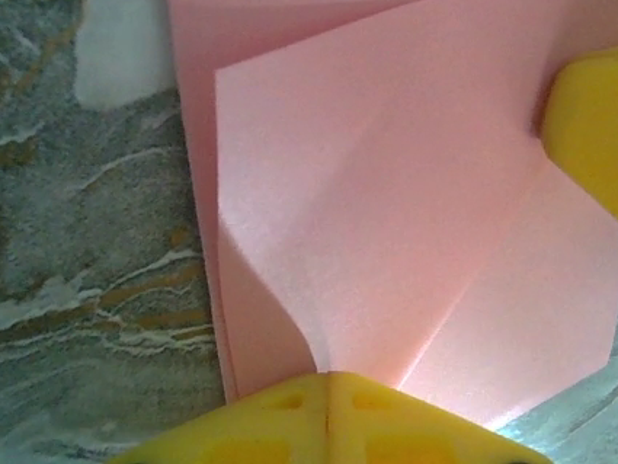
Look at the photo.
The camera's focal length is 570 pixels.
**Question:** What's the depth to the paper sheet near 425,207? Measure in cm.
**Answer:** Maybe 9.0 cm.

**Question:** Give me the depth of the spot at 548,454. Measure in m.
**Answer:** I'd say 0.151 m.

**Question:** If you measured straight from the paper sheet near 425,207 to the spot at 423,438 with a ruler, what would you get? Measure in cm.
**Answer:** 3.5 cm or so.

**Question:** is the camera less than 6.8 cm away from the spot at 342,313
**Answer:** no

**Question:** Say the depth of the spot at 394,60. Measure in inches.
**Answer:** 3.0 in.

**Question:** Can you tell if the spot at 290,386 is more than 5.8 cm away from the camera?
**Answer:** yes

